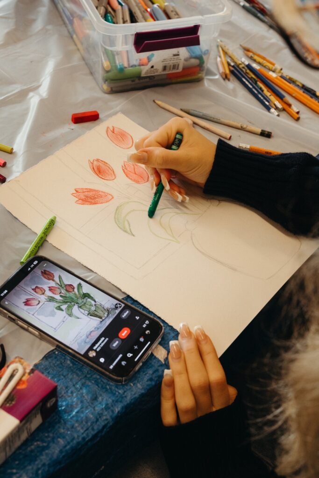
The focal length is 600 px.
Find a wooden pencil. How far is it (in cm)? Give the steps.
Location: (228, 122)
Edge pixels: (180, 108), (271, 135)
Size in pixels = sqrt((271 - 180)**2 + (135 - 108)**2) = 95 px
Real size ~ 15.1 cm
Depth = focal length * real size / size in pixels = 600 * 15.1 / 95 = 95.4 cm
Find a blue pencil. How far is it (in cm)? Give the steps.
Location: (252, 89)
Edge pixels: (230, 65), (277, 115)
Size in pixels = sqrt((277 - 230)**2 + (115 - 65)**2) = 69 px
Real size ~ 12.0 cm
Depth = focal length * real size / size in pixels = 600 * 12.0 / 69 = 104.3 cm
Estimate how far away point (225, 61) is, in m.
1.07
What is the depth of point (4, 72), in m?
0.99
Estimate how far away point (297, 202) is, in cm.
86.2
